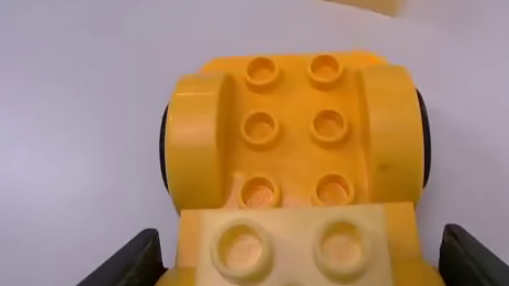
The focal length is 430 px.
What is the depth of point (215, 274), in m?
0.073
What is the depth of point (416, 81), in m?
0.130
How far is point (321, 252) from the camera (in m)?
0.073
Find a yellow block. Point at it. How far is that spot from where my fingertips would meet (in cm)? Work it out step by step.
Where the fingertips would meet: pixel (303, 253), depth ≈ 9.5 cm
Yellow block: pixel (273, 129), depth ≈ 9.7 cm
Ahead = object depth − fingertip depth = 9.7 − 9.5 = 0.2 cm
Right of the fingertips ≈ -0.7 cm
Down from the fingertips ≈ -2.7 cm
Total distance = √(ahead² + right² + down²) = √(0.2² + (-0.7)² + (-2.7)²) = 2.8 cm
